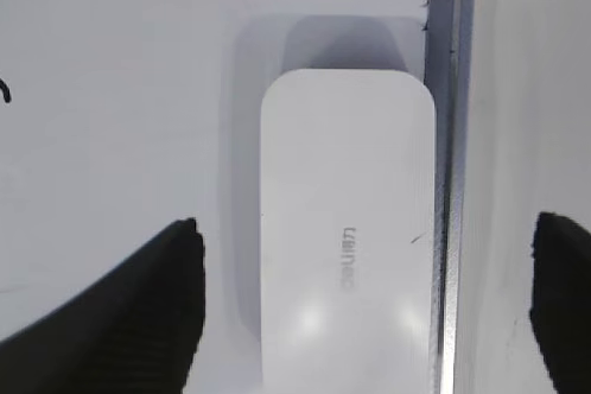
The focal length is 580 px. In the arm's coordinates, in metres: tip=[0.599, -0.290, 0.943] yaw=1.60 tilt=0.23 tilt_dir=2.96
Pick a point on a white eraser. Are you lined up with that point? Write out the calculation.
White eraser: at (348, 133)
Spot straight below the gripper: (350, 155)
Offset right in the picture ≈ -0.001 m
Offset up in the picture ≈ 0.008 m
Picture right, in the arm's axes = (cos(yaw), sin(yaw)) = (cos(1.60), sin(1.60)) = (-0.029, 1.000)
Picture up, in the arm's axes = (-sin(yaw), cos(yaw)) = (-1.000, -0.029)
Move = offset right · picture right + offset up · picture up = -0.001 · (-0.029, 1.000) + 0.008 · (-1.000, -0.029) = (-0.008, -0.001) m
Goal = tip + move = (0.599, -0.290) + (-0.008, -0.001) = (0.591, -0.291) m
Length of the move = √((-0.008)² + (-0.001)²) = 0.008 m
Lined up (within 0.02 m)? 0.008 < 0.02, so yes
